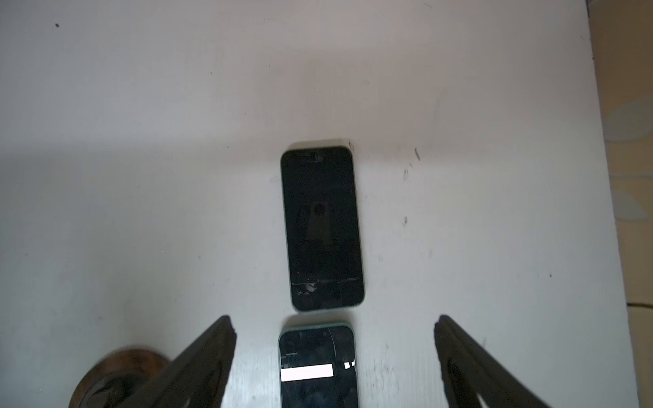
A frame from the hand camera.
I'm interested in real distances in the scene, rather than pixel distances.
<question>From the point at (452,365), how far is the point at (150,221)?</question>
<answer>0.254 metres</answer>
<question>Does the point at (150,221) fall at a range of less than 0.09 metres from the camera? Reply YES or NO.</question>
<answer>NO</answer>
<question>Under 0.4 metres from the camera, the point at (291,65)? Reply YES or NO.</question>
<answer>YES</answer>
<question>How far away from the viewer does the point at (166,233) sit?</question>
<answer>0.214 metres</answer>
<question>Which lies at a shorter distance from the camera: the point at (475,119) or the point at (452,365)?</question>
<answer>the point at (452,365)</answer>
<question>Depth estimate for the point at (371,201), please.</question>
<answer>0.234 metres</answer>
